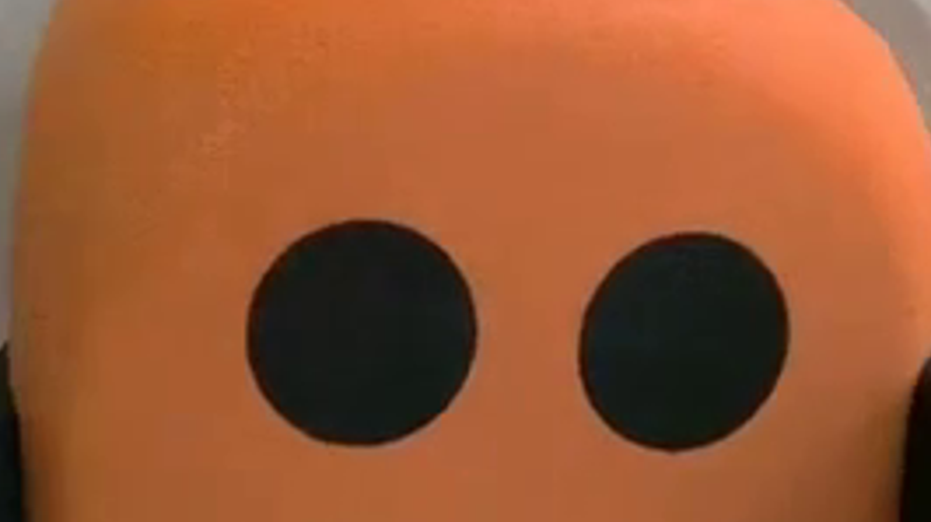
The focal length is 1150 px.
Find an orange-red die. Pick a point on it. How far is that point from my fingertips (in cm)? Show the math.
Where the fingertips would meet: at (490, 393), depth ~ 10.9 cm
Orange-red die: at (481, 232), depth ~ 8.4 cm
Forward = object depth - fingertip depth = 8.4 - 10.9 = -2.5 cm
Right of the fingertips ~ -0.3 cm
Down from the fingertips ~ -1.6 cm
Straight-line distance = sqrt(forward**2 + right**2 + down**2) = sqrt((-2.5)**2 + (-0.3)**2 + (-1.6)**2) = 3.0 cm
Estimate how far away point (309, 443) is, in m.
0.084
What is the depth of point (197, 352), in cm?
8.2
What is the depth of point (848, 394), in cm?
9.0
